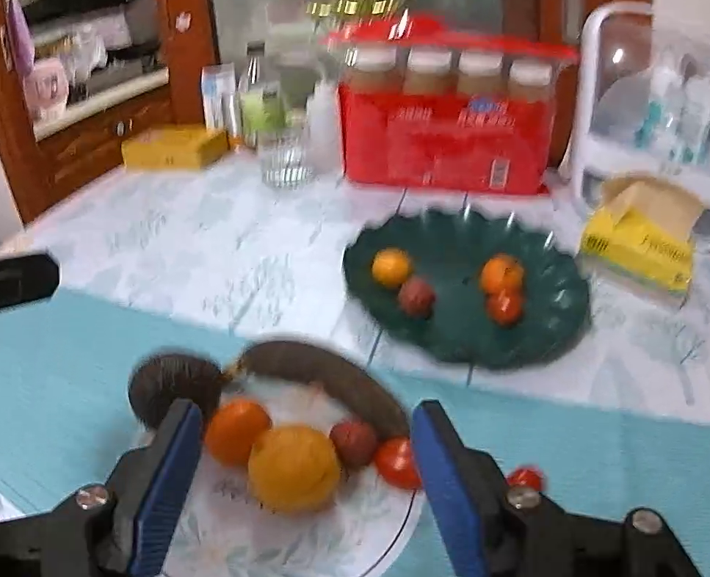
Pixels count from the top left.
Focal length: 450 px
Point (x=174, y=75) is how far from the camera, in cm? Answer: 80.9
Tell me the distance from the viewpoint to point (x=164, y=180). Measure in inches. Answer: 27.1
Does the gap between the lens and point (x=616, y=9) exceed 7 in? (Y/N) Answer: Y
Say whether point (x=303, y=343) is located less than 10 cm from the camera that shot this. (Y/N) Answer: N
